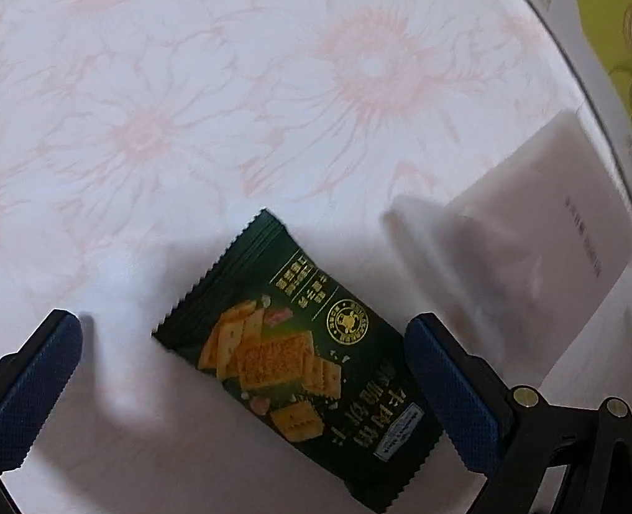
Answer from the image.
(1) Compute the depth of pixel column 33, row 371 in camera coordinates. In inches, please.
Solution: Around 2.8in.
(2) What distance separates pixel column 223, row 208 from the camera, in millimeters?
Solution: Around 121mm.
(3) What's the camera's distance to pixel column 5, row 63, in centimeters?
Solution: Around 11.3cm.
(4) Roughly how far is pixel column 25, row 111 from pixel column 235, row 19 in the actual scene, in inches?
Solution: Around 3.8in.
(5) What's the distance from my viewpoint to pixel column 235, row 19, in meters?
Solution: Around 0.132m.
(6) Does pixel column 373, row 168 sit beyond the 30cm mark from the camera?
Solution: No.
